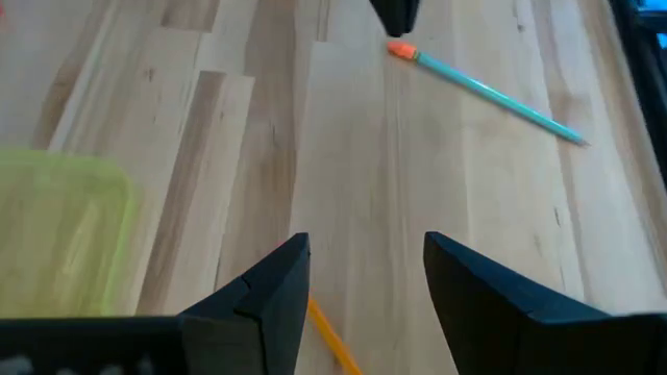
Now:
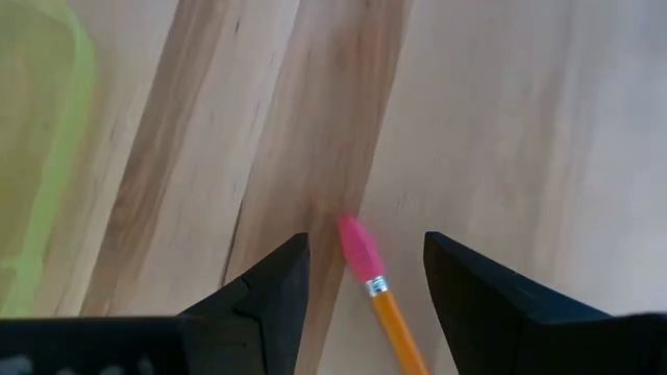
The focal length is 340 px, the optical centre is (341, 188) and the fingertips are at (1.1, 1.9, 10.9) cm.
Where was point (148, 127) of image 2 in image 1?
[164, 225]
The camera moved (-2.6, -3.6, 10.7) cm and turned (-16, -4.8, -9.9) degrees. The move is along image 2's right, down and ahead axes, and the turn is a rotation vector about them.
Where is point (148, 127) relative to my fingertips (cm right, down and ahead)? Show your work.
In image 1: (164, 225)
Lens distortion: small
With the camera's turn undone = (164, 225) rotated by (16, 4.8, 9.9) degrees = (200, 102)
Parallax in x = 200 − 148 = 52 px
Pixels from centre = 200 − 341 = -141 px
Depth = (focal length × move right − pixels from centre × move ahead) / parallax = (340 × (-2.6) − (-141) × 10.7) / 52 = (-884 − (-1508.7)) / 52 = 624.7 / 52 = 12.0 cm
Right of the camera = (x − centre x) × depth / focal length = (148 − 341) × 12.0 / 340 = -6.8 cm
Down from the camera = (y − centre y) × depth / focal length = (127 − 188) × 12.0 / 340 = -2.2 cm
From the fingertips = (right, down, depth) − fingertips = (-6.8, -2.2, 12.0) − (1.1, 1.9, 10.9) = (-7.9, -4.1, 1.1) cm
Between the fingers? no
